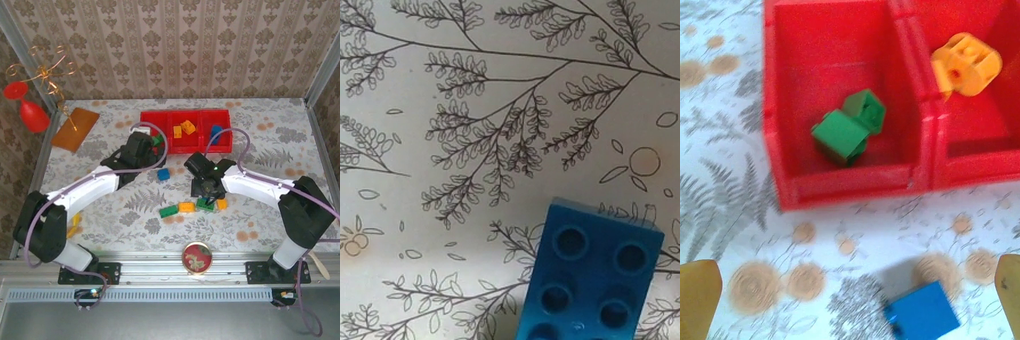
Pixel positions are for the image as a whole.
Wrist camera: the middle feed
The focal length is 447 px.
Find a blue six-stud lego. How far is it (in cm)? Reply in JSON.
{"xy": [589, 302], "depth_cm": 12.1}
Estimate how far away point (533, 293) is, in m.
0.123
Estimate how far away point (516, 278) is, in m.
0.142
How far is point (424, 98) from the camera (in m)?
0.136
